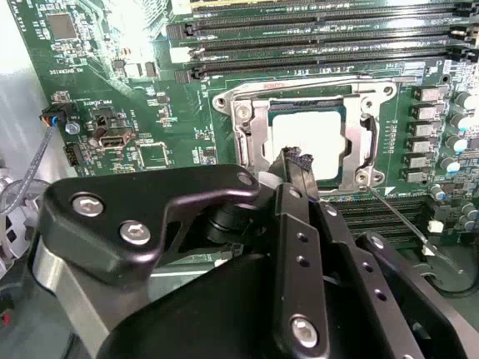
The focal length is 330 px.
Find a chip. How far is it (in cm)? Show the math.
Pixel: (62, 26)
Edges: (51, 29), (72, 24)
Span in pixels = √((72 − 51)² + (29 − 24)²) = 22 px
True span ≈ 1.1 cm
Depth = focal length × true span ÷ span in pixels = 330 × 1.1 ÷ 22 = 16.5 cm
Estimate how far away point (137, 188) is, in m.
0.084
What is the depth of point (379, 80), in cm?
18.1
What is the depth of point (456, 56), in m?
0.175
